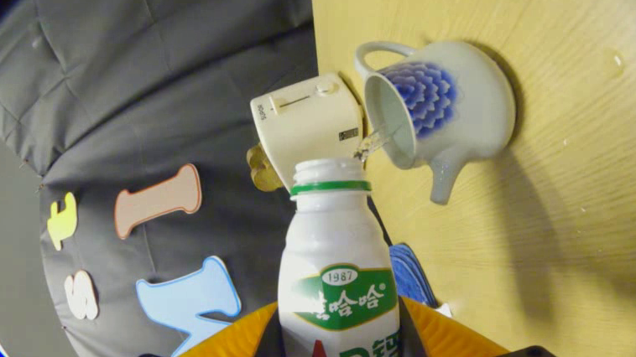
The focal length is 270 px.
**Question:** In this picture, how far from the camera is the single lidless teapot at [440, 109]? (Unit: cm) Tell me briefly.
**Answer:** Looking through the camera, the single lidless teapot at [440, 109] is about 10.1 cm away.

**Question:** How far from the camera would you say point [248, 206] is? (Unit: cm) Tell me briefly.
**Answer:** The camera sees point [248, 206] at a depth of 60.2 cm.

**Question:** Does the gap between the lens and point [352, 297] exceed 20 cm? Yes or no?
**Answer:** no

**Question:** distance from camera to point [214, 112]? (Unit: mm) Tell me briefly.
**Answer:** The z-distance from the camera to point [214, 112] is 673 mm.

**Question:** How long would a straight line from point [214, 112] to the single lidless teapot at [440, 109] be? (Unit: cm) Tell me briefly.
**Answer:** Going straight from point [214, 112] to the single lidless teapot at [440, 109] covers 68.4 cm.

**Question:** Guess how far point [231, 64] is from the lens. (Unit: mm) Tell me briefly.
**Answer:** Point [231, 64] lies at roughly 612 mm from the camera.

